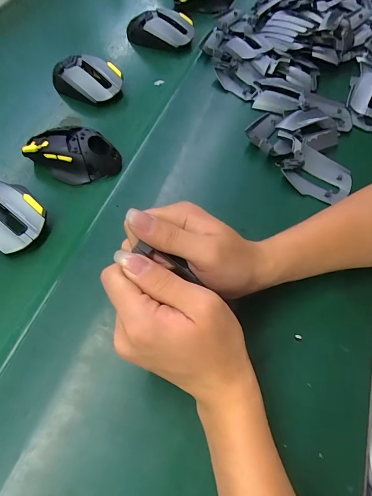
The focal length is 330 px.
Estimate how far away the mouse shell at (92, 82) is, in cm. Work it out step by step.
Opposite edges: (53, 69), (122, 89)
Real span ≈ 10.4 cm
Span in the image = √((122 - 53)² + (89 - 69)²) = 72 px
Distance = focal length × real span / span in the image = 330 × 10.4 / 72 = 47.7 cm
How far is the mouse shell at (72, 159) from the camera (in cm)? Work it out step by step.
Opposite edges: (25, 157), (113, 145)
Real span ≈ 10.6 cm
Span in the image = √((113 - 25)² + (157 - 145)²) = 89 px
Distance = focal length × real span / span in the image = 330 × 10.6 / 89 = 39.3 cm
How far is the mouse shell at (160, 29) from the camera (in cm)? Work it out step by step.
Opposite edges: (128, 24), (194, 35)
Real span ≈ 11.2 cm
Span in the image = √((194 - 128)² + (35 - 24)²) = 67 px
Distance = focal length × real span / span in the image = 330 × 11.2 / 67 = 55.2 cm
